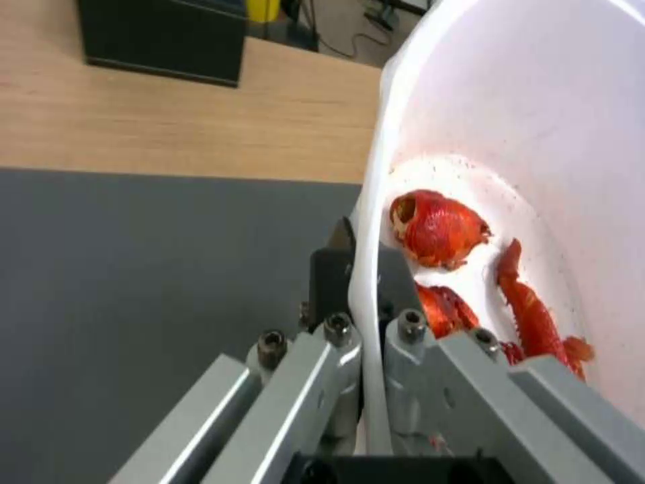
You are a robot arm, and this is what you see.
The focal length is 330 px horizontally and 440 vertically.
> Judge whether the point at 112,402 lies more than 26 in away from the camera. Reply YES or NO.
NO
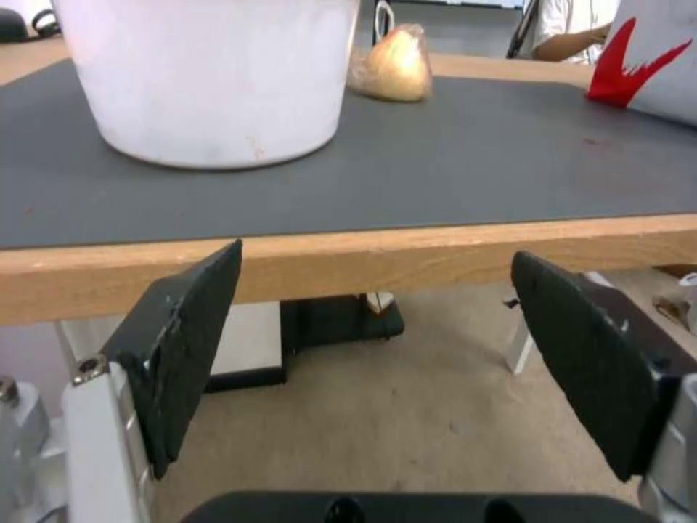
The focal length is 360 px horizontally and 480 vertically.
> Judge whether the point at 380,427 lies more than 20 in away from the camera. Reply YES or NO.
YES
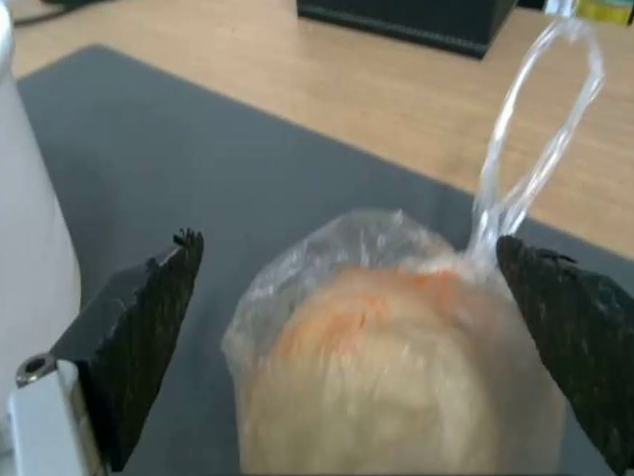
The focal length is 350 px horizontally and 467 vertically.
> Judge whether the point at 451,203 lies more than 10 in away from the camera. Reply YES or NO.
NO
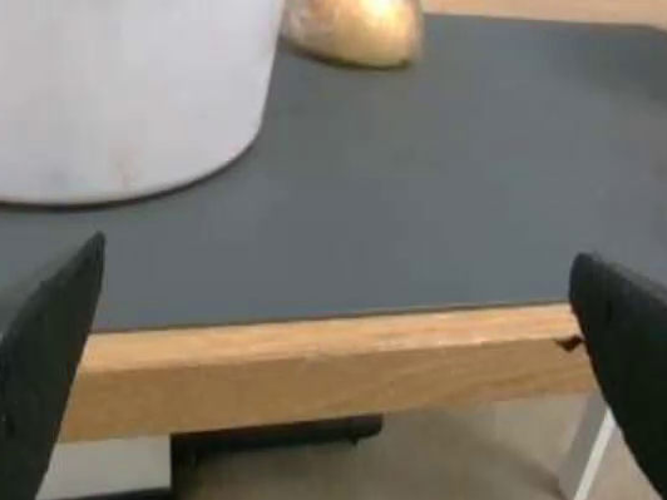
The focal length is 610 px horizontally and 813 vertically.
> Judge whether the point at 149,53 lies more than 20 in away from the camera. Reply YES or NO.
NO
